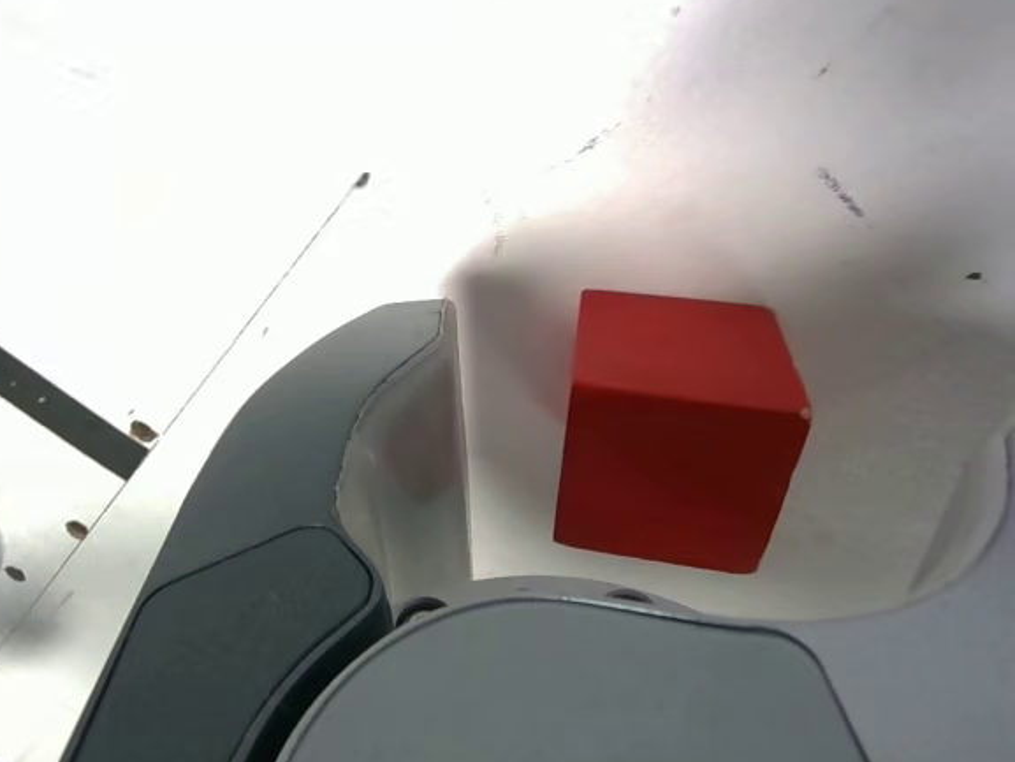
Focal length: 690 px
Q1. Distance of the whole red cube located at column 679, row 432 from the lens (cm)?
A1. 11.9 centimeters

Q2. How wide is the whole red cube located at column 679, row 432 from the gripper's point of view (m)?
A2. 0.040 meters

